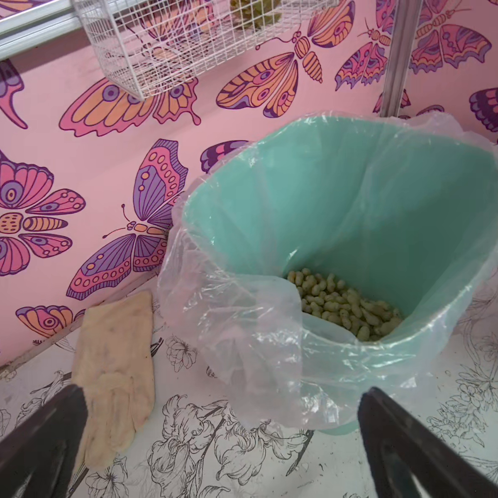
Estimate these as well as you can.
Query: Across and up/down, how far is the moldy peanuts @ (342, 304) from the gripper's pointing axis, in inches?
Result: Right 6.9 inches and down 6.7 inches.
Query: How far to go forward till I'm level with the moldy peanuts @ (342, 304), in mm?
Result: 265 millimetres.
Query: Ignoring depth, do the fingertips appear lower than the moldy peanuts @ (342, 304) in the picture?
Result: Yes.
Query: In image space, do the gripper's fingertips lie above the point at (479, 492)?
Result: Yes.
